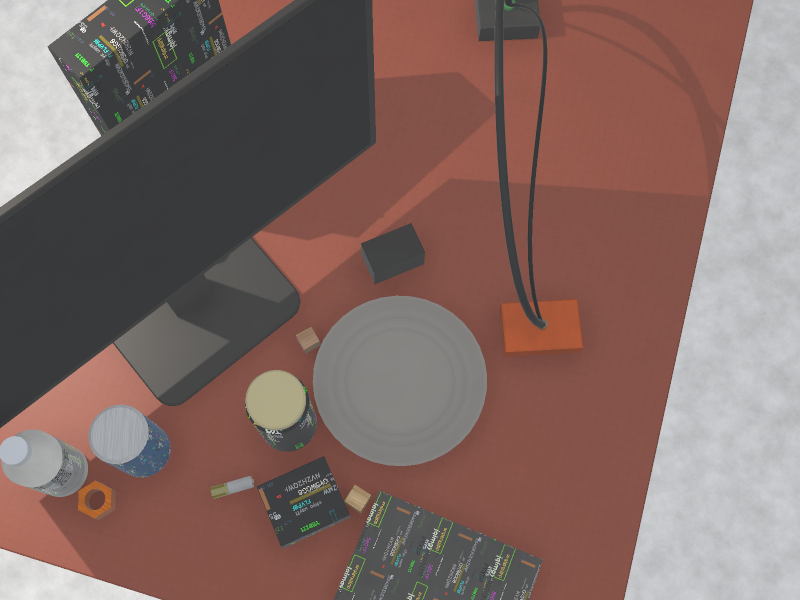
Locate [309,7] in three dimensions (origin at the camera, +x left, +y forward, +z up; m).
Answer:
(0.080, 0.852, 0.257)

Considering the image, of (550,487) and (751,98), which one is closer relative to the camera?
(550,487)

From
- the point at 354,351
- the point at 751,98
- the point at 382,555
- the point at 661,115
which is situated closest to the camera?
the point at 382,555

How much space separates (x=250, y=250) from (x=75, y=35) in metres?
0.355

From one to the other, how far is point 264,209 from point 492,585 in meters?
0.510

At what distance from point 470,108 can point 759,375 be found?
1.123 m

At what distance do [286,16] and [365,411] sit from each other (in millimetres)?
526

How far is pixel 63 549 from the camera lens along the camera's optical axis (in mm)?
1145

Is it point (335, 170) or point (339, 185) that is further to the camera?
point (339, 185)

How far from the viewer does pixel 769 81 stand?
233.0 cm

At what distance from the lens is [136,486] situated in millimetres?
1169

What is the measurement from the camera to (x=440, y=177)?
1.297 meters

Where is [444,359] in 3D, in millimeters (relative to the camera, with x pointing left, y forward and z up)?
(-56, 1216, -75)

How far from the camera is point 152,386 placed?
1196mm

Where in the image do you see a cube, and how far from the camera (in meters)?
[308, 340], 1.204 meters

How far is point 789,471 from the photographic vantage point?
6.712 feet

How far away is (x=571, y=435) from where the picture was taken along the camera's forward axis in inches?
46.97

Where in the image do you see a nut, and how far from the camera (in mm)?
(89,492), 1151 mm

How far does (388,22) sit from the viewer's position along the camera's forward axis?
4.492 ft
